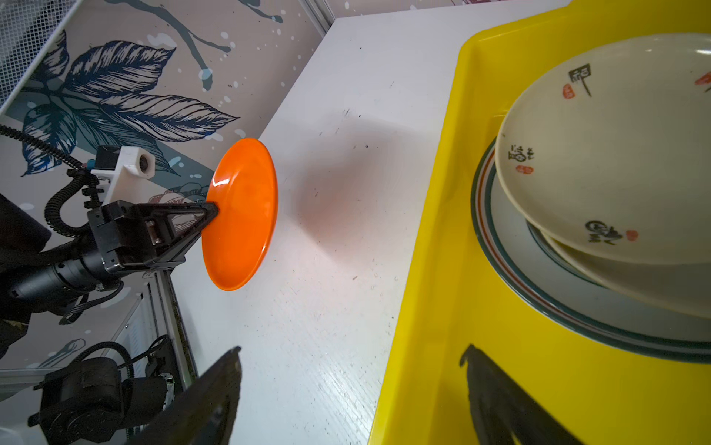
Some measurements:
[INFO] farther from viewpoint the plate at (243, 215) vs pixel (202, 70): pixel (202, 70)
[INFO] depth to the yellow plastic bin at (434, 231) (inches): 7.4
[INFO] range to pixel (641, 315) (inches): 5.9
